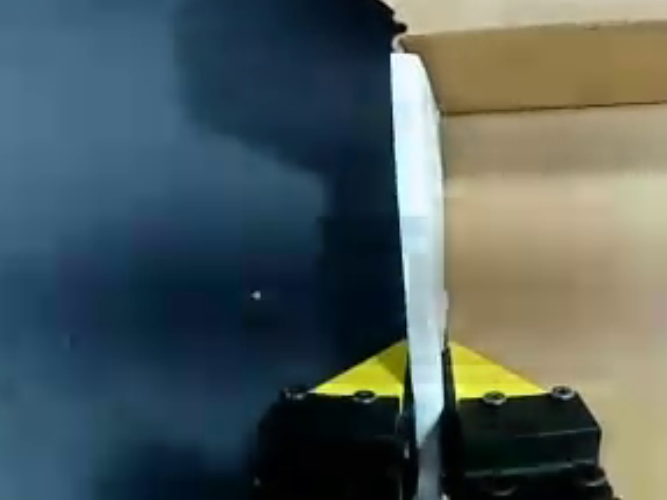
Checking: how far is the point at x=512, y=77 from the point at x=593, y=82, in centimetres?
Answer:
1.8 centimetres
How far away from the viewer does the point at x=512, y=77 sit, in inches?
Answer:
3.6 inches
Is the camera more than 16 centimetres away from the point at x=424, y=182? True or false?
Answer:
false
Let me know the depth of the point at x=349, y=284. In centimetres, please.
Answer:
12.7 centimetres
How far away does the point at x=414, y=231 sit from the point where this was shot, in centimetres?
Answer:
9.2 centimetres
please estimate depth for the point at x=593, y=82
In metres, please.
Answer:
0.089 metres
